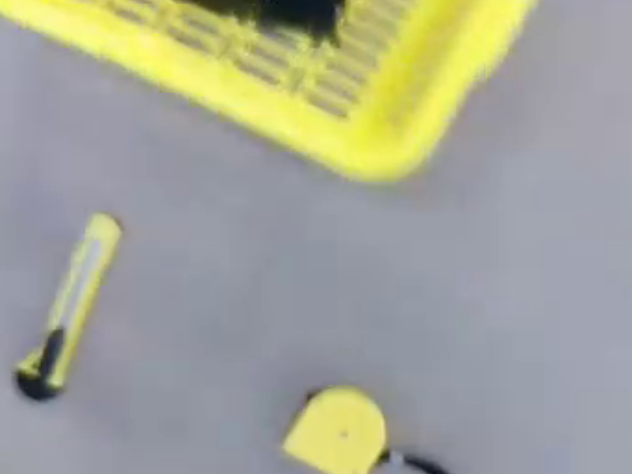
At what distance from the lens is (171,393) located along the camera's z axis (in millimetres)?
455

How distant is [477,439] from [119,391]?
0.254 meters

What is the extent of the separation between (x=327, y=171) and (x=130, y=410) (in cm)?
21.6

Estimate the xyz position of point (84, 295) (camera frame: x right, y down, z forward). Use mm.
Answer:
(-162, 38, 451)

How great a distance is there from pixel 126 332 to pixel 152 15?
0.734ft

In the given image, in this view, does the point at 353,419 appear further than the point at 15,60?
No

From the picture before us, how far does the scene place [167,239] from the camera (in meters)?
0.458

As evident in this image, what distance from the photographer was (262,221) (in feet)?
1.493

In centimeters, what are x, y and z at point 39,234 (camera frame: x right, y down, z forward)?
(-20.0, -0.6, 46.2)

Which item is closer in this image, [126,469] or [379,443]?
[379,443]

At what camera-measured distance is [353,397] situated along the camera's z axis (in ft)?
1.404

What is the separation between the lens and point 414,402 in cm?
44.7

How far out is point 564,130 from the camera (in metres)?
0.447

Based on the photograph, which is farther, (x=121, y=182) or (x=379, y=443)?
(x=121, y=182)

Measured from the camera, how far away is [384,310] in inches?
17.69

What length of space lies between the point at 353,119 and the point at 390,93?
0.031 metres

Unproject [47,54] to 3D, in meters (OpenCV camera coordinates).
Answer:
(-0.200, -0.139, 0.465)

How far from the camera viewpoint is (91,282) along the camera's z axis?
451mm

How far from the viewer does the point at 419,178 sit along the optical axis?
451mm

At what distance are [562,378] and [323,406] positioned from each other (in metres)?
0.169

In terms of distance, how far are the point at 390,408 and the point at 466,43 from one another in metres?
0.270
